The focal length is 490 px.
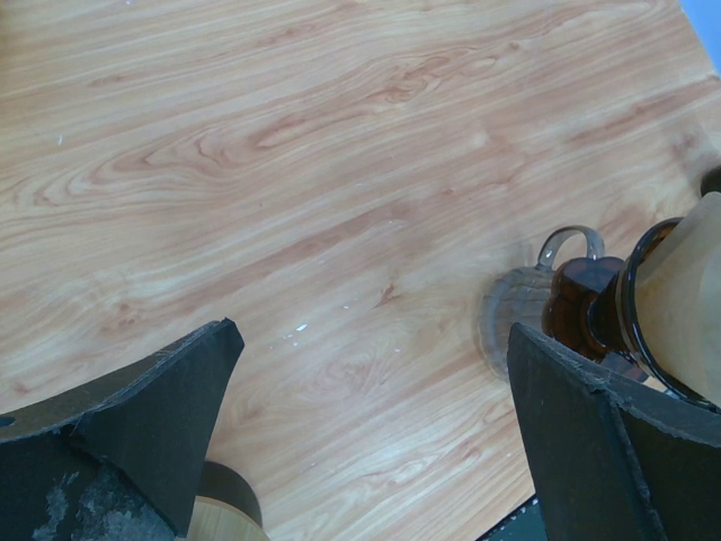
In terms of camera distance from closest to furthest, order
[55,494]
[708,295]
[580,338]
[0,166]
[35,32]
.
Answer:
[55,494] → [708,295] → [580,338] → [0,166] → [35,32]

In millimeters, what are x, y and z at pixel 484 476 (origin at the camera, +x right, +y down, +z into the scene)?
(101, 167, 390)

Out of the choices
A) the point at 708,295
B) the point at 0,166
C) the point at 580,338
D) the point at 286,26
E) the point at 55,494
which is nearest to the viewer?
the point at 55,494

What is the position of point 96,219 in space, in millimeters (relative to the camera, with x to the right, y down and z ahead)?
(-187, -36, 347)

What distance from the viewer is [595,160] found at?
0.487 meters

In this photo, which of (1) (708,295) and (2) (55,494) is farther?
(1) (708,295)

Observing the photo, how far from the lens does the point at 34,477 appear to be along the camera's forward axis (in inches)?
2.51

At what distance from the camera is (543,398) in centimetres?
11.7

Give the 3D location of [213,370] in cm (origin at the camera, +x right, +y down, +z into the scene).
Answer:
(-4.0, 2.7, 13.4)

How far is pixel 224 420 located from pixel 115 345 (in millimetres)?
91

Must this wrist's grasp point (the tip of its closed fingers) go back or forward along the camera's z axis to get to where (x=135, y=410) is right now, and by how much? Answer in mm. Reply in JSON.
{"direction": "back", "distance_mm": 59}

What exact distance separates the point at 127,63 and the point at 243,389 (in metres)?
0.262

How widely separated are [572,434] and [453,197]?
34.9cm

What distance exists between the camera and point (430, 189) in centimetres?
42.7

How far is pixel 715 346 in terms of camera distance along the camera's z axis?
0.744ft

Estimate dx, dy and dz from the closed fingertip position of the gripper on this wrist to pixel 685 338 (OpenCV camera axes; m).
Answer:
(0.156, 0.014, 0.082)

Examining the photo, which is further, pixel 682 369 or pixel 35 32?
pixel 35 32

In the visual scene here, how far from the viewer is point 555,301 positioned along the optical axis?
0.315 m

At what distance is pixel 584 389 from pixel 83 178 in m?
0.363

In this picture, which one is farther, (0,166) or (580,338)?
(0,166)

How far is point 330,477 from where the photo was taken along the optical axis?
0.357 meters

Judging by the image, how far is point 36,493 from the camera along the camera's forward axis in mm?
64

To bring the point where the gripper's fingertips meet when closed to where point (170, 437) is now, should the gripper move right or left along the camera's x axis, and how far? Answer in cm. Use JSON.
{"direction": "left", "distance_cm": 4.3}

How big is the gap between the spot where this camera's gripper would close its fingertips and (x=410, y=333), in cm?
25.2

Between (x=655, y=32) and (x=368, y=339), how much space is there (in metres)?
0.497

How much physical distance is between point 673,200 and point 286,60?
41.9cm

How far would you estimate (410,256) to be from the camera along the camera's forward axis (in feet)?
1.344
